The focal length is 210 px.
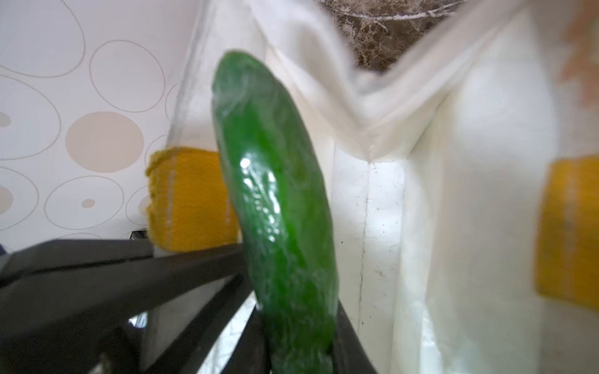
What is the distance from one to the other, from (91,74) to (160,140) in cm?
13.8

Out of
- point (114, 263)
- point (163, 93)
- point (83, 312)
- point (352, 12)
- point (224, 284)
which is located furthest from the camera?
point (163, 93)

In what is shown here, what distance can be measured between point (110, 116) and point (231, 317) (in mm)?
416

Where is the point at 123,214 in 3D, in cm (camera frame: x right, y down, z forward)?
(-36.5, 5.6, 43.2)

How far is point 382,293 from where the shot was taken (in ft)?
0.801

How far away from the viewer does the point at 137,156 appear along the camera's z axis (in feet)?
1.332

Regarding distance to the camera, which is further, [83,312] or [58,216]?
[58,216]

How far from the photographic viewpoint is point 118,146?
0.375 m

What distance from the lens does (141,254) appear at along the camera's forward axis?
0.078 m

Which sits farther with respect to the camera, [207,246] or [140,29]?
[140,29]

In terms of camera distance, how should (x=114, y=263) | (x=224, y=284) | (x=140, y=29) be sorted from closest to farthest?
(x=114, y=263)
(x=224, y=284)
(x=140, y=29)

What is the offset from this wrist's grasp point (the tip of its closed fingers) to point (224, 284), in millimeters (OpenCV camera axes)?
(-34, -7, 3)

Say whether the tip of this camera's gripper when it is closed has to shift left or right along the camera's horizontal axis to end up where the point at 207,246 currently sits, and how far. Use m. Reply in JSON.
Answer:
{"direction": "left", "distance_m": 0.037}

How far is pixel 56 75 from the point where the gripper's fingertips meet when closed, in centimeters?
42.7

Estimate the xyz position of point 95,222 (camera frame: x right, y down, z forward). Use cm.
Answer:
(-39.0, 6.7, 39.9)

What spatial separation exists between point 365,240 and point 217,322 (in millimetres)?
205

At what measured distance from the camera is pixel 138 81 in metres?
0.358

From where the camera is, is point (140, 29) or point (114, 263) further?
point (140, 29)

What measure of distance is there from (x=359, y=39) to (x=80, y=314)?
0.349 metres

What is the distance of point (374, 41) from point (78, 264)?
1.116ft

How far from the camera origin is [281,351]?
0.213 feet

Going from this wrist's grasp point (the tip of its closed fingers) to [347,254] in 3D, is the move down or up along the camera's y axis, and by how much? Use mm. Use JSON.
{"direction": "down", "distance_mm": 31}

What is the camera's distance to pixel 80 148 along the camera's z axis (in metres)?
0.336

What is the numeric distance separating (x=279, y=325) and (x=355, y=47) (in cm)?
32.6

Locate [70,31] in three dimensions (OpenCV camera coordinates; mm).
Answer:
(-306, -193, 278)

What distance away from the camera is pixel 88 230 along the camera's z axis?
0.394m

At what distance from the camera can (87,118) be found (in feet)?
1.074
